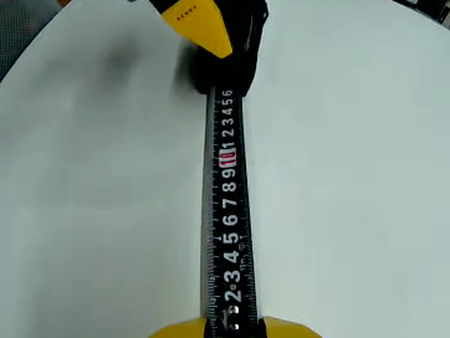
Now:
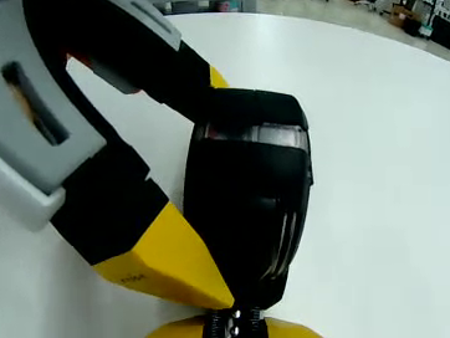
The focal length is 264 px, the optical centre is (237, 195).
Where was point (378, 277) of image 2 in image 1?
[325, 97]
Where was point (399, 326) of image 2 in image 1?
[346, 127]
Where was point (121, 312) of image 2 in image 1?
[141, 105]
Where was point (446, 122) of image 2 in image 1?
[395, 39]
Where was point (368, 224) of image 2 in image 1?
[317, 71]
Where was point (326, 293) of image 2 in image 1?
[286, 97]
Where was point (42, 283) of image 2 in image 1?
[76, 103]
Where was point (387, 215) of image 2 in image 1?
[332, 70]
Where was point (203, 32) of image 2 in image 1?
out of view
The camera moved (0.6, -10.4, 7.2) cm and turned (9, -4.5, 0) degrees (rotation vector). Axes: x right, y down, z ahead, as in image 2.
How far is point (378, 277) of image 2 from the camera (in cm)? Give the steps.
In image 1: (325, 97)
Lens distortion: too large to triangulate
Estimated depth ≈ 14.2 cm
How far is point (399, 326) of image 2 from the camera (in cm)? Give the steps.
In image 1: (346, 127)
Lens distortion: too large to triangulate
Estimated depth ≈ 12.3 cm
